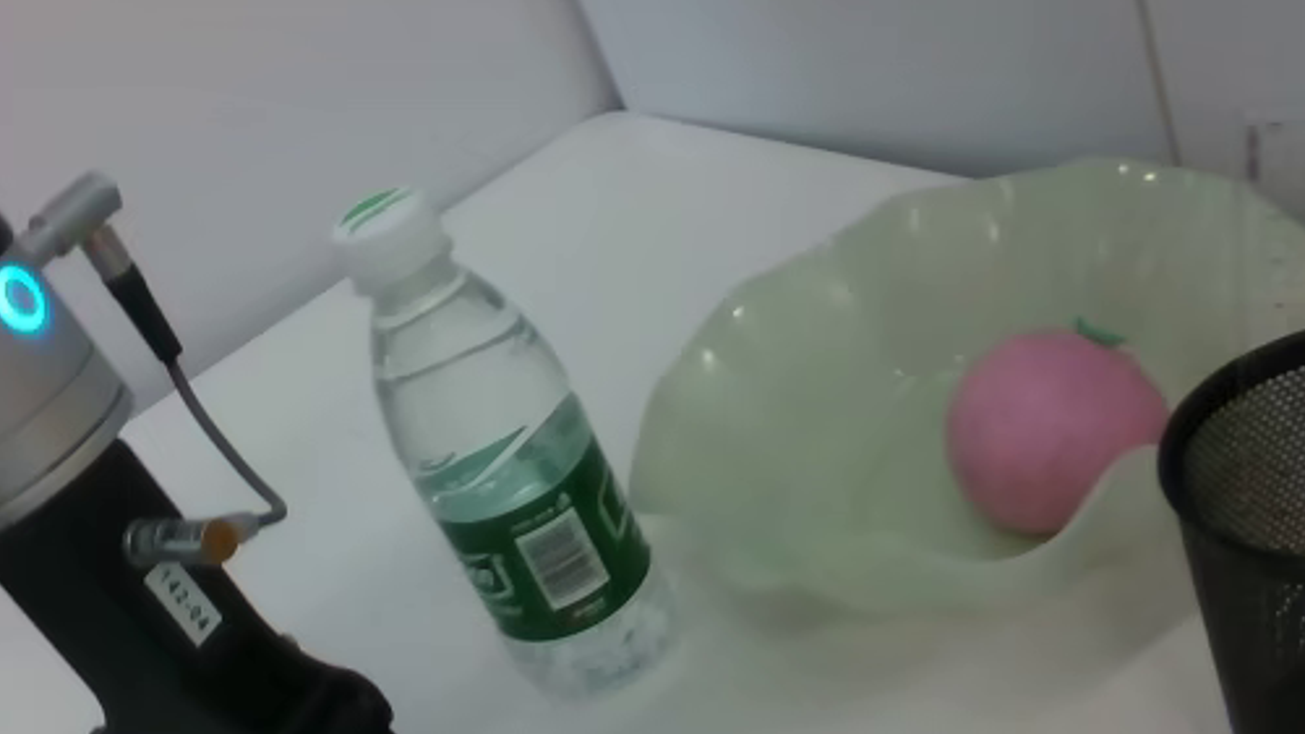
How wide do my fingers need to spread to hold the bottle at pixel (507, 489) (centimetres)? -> 6 centimetres
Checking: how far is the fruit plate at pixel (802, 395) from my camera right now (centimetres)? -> 58 centimetres
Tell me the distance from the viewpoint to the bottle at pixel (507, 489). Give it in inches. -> 19 inches
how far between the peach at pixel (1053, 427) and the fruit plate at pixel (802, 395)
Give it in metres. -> 0.13 metres
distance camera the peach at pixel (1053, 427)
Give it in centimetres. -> 46 centimetres
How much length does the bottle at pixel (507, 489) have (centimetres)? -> 18 centimetres
